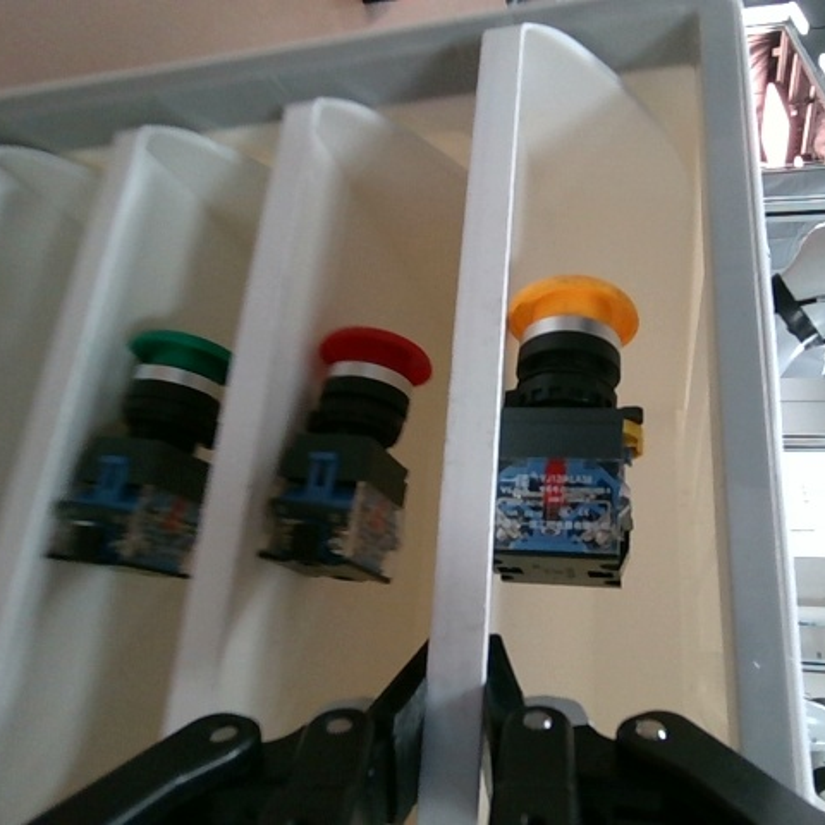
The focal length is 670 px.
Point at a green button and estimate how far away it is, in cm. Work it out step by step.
Pixel: (148, 456)
Edge pixels: (117, 565), (162, 330)
Span in pixels = sqrt((162 - 117)**2 + (565 - 330)**2) = 239 px
Real span ~ 7.4 cm
Depth = focal length * real span / span in pixels = 670 * 7.4 / 239 = 20.7 cm
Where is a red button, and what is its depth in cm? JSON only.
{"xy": [348, 456], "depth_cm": 19.3}
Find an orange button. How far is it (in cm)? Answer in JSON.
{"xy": [568, 440], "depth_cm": 16.5}
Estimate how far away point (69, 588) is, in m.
0.196
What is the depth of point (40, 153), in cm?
24.5
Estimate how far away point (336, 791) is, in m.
0.091
